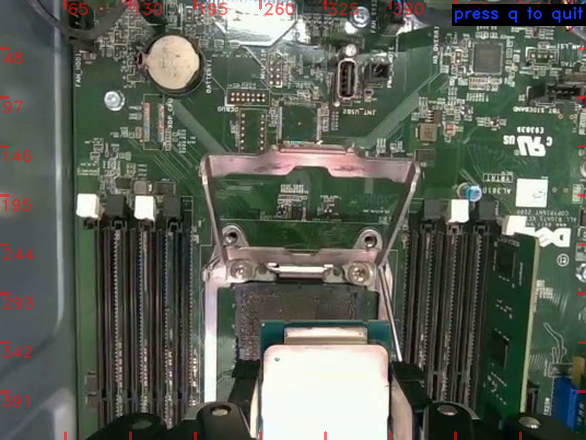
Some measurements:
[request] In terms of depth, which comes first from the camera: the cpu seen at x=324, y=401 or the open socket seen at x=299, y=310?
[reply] the cpu
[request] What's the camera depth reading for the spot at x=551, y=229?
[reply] 178 millimetres
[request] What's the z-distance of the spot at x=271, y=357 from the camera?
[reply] 142 millimetres
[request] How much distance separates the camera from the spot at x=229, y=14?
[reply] 167 millimetres
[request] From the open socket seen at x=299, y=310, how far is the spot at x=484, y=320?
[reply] 77 millimetres
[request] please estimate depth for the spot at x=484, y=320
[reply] 177 millimetres
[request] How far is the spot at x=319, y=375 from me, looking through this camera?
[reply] 139 millimetres
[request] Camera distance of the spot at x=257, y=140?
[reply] 173 millimetres
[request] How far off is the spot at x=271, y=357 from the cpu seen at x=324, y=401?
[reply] 22 millimetres
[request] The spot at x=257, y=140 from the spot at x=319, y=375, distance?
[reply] 91 millimetres
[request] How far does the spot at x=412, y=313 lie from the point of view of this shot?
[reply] 179 millimetres
